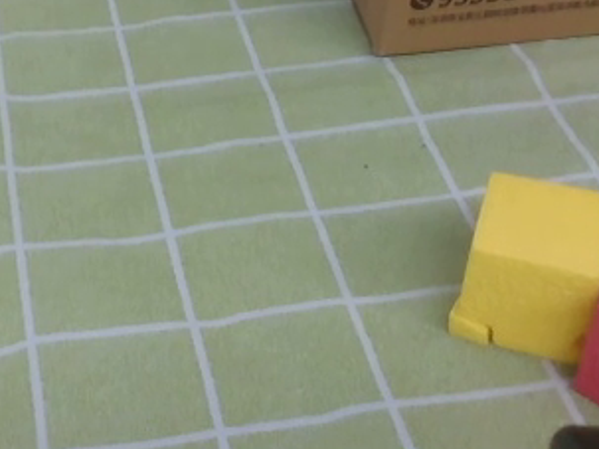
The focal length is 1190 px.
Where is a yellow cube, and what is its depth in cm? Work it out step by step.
Pixel: (540, 242)
Edges: (512, 348), (560, 184)
Span in the image = √((560 - 512)² + (348 - 184)²) = 171 px
Physical span ≈ 5.1 cm
Distance = focal length · physical span / span in the image = 1190 · 5.1 / 171 = 35.5 cm
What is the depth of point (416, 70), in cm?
47.1
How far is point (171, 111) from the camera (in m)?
0.456
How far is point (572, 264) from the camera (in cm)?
33.9
